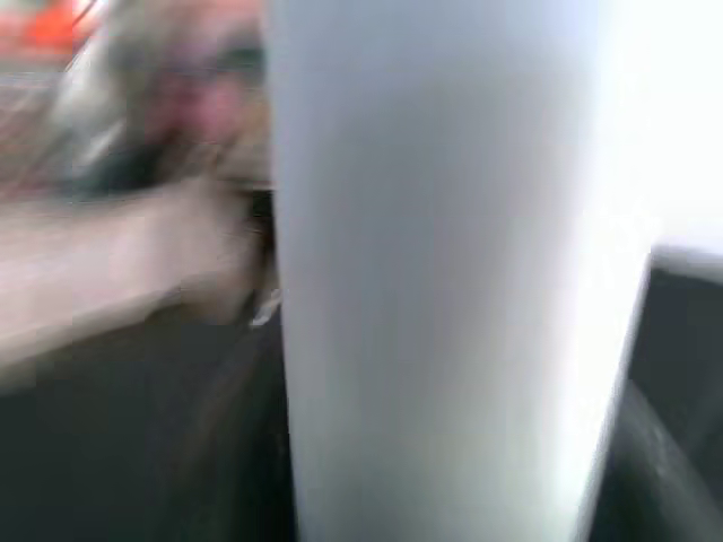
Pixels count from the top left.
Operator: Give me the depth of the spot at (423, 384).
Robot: Depth: 60 mm.
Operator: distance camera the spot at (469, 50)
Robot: It's roughly 51 mm from the lens.
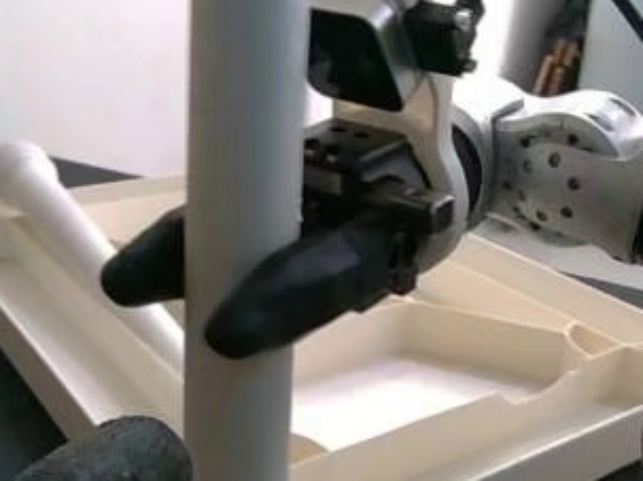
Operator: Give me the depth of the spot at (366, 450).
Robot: Depth: 351 mm.
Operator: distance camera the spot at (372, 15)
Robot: It's roughly 272 mm from the lens.
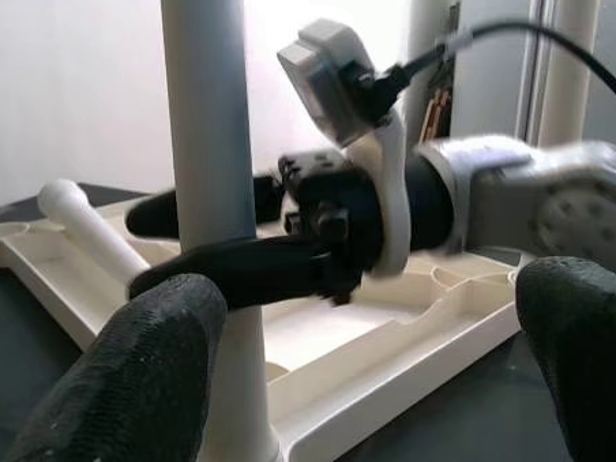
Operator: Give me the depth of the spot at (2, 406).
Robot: Depth: 373 mm.
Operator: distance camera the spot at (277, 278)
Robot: It's roughly 214 mm from the lens.
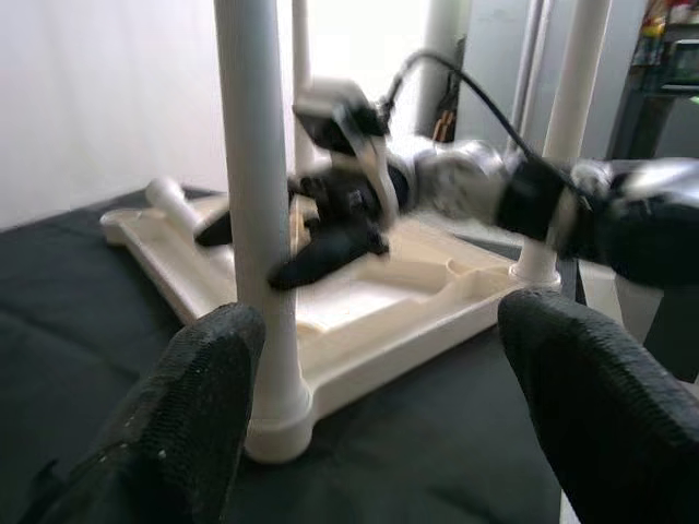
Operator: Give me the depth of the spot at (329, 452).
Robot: Depth: 301 mm.
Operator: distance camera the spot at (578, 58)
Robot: It's roughly 393 mm from the lens.
